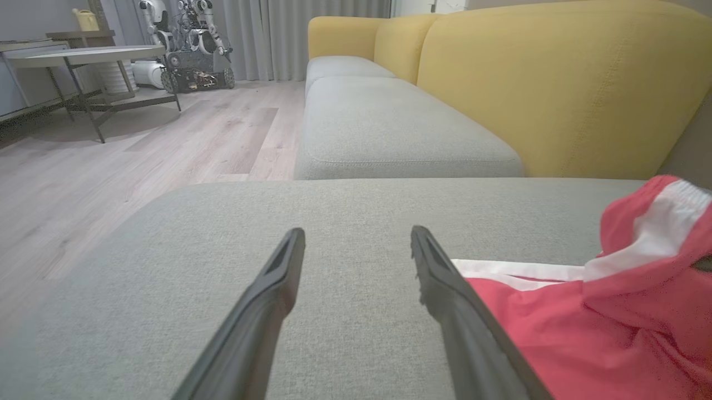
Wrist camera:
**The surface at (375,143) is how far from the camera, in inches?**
Approximately 25.0 inches.

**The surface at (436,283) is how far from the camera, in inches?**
Approximately 3.2 inches.

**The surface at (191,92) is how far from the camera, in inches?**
Approximately 103.9 inches.

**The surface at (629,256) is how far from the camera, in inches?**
Approximately 6.7 inches.

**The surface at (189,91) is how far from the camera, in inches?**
Approximately 104.6 inches.

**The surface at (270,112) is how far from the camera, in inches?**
Approximately 84.0 inches.

